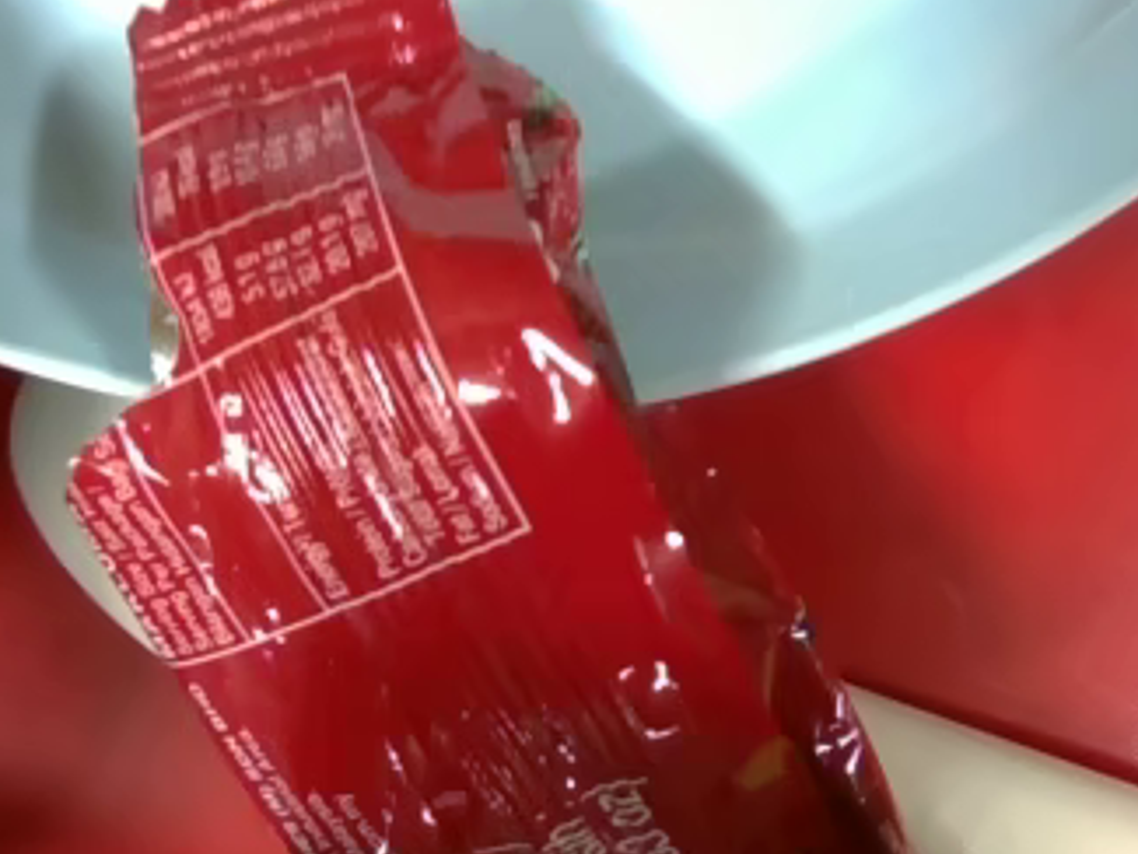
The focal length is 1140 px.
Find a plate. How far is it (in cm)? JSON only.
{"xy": [887, 82], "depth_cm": 10.0}
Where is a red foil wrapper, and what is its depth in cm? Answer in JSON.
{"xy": [474, 624], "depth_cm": 7.6}
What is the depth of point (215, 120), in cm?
7.6
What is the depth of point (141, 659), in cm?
11.2
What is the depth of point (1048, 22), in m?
0.097
